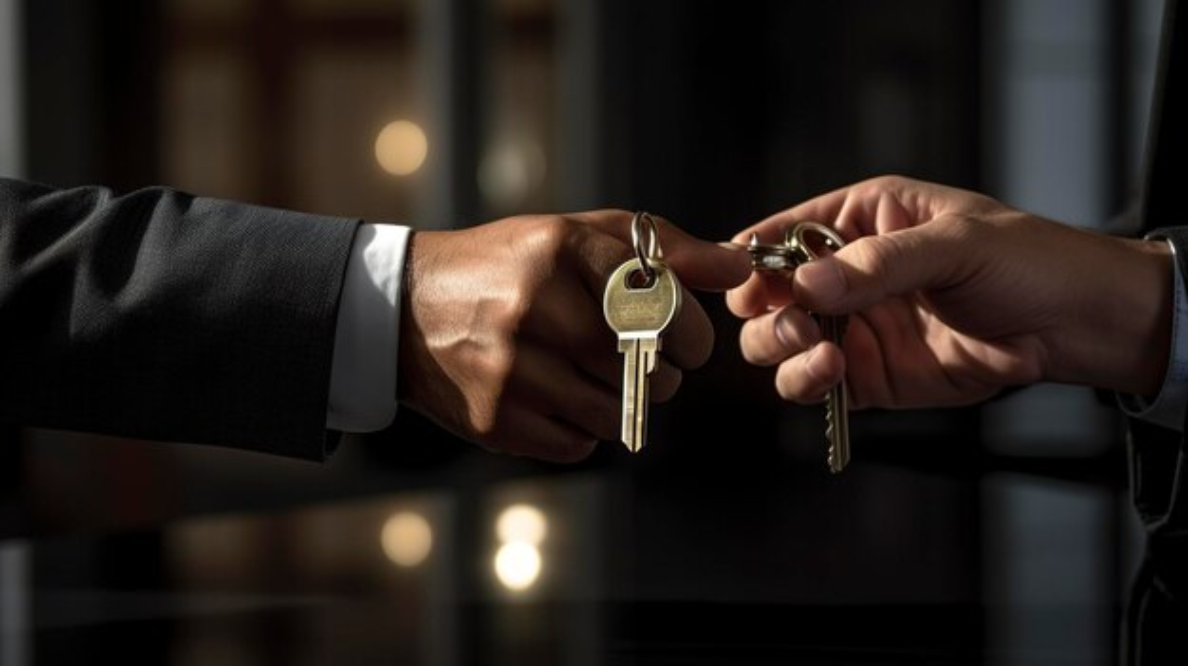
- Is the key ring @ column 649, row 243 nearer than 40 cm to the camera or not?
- No.
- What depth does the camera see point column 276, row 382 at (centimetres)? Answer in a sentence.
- Point column 276, row 382 has a depth from the camera of 98.4 cm.
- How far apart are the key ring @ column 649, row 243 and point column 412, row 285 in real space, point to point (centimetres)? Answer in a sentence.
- Taking depth into account, the key ring @ column 649, row 243 and point column 412, row 285 are 10.8 cm apart.
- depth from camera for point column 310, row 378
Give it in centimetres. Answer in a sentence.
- The depth of point column 310, row 378 is 98.1 cm.
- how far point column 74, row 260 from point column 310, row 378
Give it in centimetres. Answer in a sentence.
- Going straight from point column 74, row 260 to point column 310, row 378 covers 11.0 cm.
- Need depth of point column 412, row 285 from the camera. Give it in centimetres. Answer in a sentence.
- Point column 412, row 285 is at a depth of 96.5 cm.
